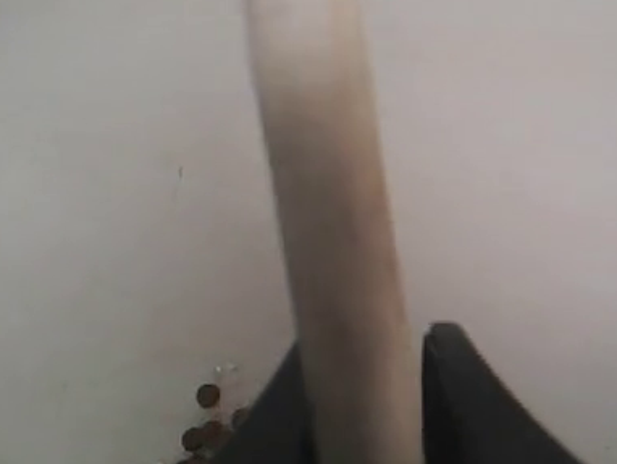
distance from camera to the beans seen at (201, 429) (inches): 10.6
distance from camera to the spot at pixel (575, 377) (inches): 7.0
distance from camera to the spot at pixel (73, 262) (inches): 13.9
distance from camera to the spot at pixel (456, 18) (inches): 8.6
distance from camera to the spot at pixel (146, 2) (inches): 13.9
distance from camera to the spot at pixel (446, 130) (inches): 8.5
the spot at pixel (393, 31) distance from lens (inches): 9.3
